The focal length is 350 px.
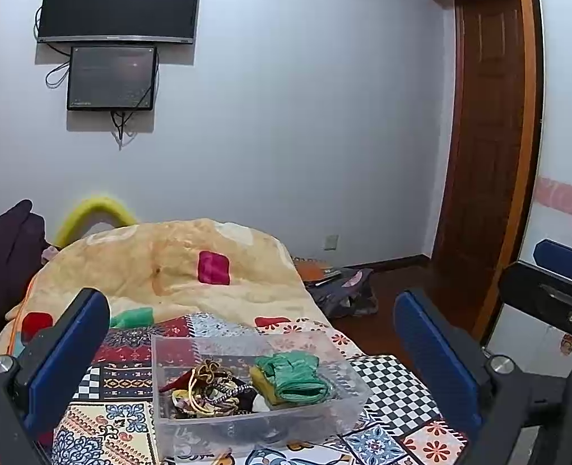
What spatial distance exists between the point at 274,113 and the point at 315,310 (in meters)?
1.127

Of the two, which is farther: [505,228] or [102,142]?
[505,228]

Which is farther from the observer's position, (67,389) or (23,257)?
(23,257)

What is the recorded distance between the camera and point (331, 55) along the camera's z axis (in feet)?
5.485

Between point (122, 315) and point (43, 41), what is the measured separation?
4.144 ft

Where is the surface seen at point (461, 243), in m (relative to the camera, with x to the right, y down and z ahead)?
(1.189, 0.104, 2.121)

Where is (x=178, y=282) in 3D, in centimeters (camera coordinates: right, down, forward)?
(-25.7, 12.4, 80.4)

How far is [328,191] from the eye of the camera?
1.939 m

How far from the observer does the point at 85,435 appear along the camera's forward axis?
12.11 inches

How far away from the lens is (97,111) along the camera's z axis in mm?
1303

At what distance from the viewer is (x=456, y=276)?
217.2 cm

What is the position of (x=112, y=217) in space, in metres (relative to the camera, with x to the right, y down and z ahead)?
(-0.808, -0.058, 1.470)

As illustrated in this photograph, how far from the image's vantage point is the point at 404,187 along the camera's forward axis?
218.5 centimetres

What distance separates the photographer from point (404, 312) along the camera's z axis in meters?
0.115

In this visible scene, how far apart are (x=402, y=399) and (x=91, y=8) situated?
1.678 meters

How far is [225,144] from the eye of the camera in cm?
160.9

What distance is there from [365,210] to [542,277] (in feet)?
6.659

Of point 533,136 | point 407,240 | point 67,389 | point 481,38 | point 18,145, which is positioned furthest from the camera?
point 407,240

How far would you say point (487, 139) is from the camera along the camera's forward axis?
1839 millimetres

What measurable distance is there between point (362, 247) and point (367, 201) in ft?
0.986

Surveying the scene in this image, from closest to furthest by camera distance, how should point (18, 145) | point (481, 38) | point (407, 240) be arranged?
1. point (18, 145)
2. point (481, 38)
3. point (407, 240)

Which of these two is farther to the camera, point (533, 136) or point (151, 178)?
point (151, 178)

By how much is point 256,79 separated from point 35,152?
3.697 feet
